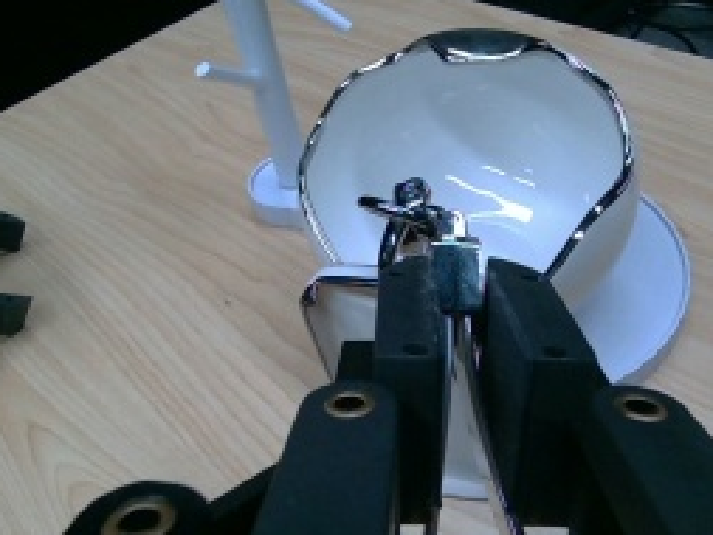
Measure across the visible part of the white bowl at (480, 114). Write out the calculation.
Real span ≈ 13.3 cm
Edges: (313, 131), (636, 182)
Span in pixels = √((636 - 313)² + (182 - 131)²) = 327 px
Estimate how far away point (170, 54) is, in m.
0.542
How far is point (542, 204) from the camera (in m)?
0.284
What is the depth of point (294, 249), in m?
0.349
